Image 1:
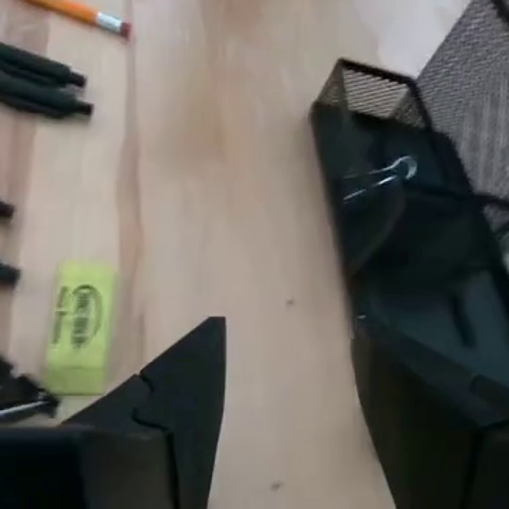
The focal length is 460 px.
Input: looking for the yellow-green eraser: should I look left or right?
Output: Left.
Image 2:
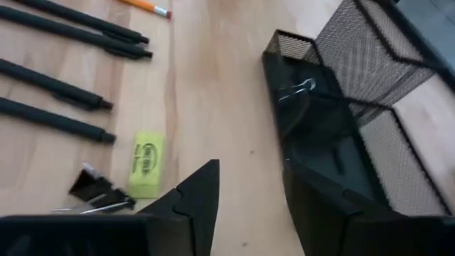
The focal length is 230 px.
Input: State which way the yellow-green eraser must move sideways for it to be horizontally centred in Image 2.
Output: Right.
